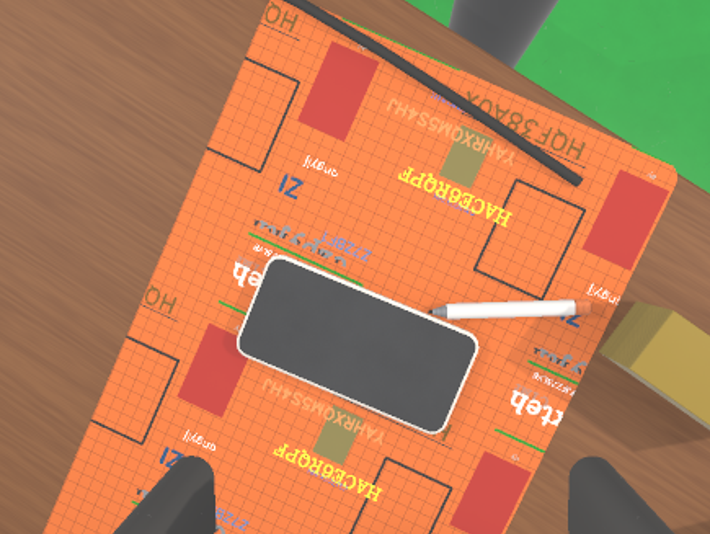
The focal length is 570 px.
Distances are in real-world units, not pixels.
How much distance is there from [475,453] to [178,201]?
0.246m

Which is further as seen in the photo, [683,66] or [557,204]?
[683,66]

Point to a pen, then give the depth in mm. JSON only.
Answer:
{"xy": [514, 309], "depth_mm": 339}

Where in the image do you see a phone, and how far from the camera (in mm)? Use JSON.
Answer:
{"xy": [356, 343], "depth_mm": 349}

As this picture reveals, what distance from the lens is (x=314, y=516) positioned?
1.197 feet

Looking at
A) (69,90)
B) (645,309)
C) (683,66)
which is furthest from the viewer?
(683,66)

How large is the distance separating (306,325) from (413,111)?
14.8cm

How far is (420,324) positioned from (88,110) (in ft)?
0.818

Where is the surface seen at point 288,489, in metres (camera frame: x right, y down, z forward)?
(-0.043, 0.143, 0.365)

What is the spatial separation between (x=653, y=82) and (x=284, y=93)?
34.81 inches

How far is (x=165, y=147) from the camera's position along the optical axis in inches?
14.27

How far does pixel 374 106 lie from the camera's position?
1.149 ft

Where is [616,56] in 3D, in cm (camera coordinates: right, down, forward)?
(46.2, -37.3, 99.5)

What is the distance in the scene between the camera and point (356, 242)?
35.5cm

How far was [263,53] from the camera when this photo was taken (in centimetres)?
35.4

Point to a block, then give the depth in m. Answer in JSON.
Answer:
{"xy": [702, 379], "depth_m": 0.296}

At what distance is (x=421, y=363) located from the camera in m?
0.347

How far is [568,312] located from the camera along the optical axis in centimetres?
33.8

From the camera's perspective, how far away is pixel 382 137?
0.351 metres

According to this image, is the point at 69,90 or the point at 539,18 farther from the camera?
the point at 539,18
